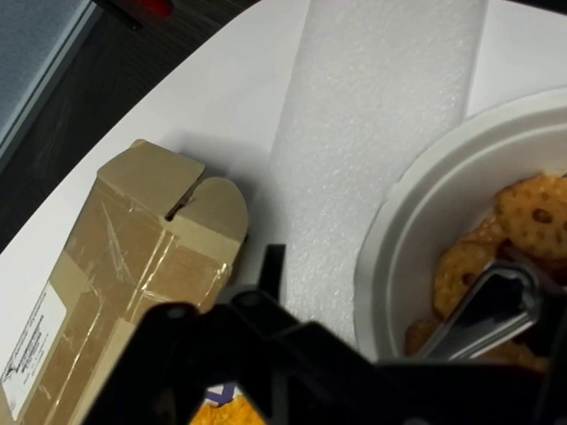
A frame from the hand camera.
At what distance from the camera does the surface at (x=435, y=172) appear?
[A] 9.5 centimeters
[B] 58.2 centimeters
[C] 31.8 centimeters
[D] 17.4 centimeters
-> [D] 17.4 centimeters
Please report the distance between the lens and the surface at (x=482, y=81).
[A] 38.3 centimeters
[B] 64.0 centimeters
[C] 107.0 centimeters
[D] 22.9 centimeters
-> [D] 22.9 centimeters
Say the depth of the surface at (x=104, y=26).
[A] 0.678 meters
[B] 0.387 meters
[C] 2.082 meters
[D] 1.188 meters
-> [C] 2.082 meters
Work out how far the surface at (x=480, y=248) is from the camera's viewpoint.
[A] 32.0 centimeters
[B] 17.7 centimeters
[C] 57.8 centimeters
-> [B] 17.7 centimeters
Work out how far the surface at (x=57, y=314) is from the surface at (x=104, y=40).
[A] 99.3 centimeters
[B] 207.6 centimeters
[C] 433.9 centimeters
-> [B] 207.6 centimeters
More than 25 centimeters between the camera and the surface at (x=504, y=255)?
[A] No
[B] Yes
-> [A] No
